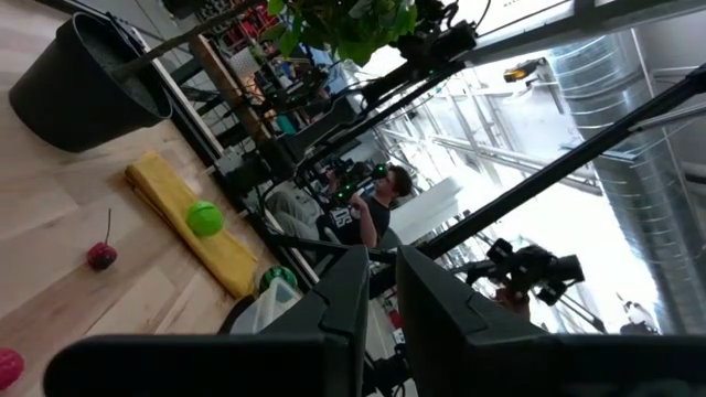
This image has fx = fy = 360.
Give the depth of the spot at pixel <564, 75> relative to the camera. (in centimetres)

Around 249.8 centimetres

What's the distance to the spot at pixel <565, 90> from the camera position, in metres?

Around 2.572 metres

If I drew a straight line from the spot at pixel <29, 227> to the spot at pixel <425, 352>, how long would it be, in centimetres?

Around 33.9 centimetres

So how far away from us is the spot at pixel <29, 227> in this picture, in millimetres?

Around 279 millimetres

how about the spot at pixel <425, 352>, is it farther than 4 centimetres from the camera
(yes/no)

Yes

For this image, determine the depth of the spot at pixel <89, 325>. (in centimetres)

Around 27.8 centimetres

